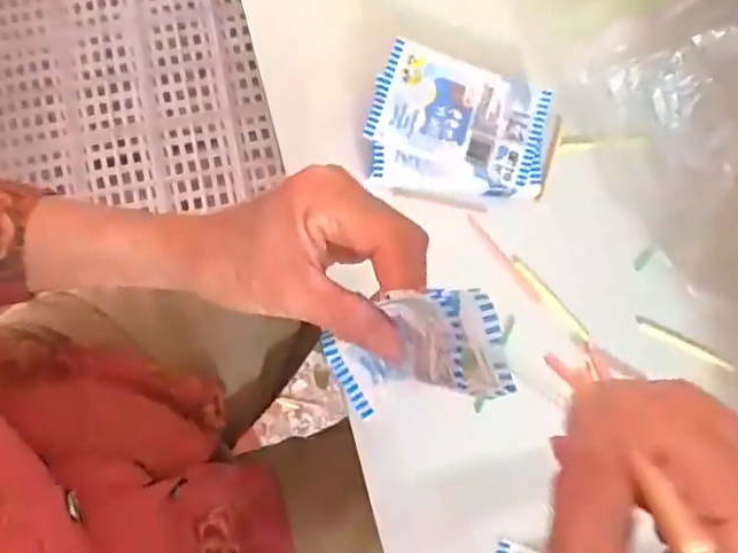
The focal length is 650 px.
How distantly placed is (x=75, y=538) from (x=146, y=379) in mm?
179

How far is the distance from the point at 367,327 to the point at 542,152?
0.19 meters

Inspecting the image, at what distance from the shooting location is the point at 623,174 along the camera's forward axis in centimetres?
41.9

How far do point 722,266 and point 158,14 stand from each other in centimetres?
69.6

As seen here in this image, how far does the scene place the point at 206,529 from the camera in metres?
0.41

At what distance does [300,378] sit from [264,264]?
0.78m

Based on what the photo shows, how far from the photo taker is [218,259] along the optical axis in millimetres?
289

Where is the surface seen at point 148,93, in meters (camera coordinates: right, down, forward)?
(-0.266, -0.221, 0.760)

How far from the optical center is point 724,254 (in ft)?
1.32

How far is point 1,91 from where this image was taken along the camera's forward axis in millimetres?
758

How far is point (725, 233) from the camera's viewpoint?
0.40 metres

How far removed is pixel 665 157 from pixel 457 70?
14.1cm

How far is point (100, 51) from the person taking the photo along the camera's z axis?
0.77 meters

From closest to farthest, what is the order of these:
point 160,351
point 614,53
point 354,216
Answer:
1. point 354,216
2. point 614,53
3. point 160,351

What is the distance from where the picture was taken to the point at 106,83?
2.501 ft

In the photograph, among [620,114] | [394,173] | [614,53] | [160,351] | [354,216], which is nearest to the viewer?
[354,216]

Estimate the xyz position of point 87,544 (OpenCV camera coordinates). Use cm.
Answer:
(-12.5, 11.9, 29.0)

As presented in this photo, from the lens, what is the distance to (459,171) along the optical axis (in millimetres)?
399

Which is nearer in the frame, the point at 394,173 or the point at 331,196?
the point at 331,196

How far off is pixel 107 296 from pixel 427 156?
11.81 inches

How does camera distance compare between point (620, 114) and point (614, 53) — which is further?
point (620, 114)

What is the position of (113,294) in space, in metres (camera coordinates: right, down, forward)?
(-0.213, 0.014, 0.532)
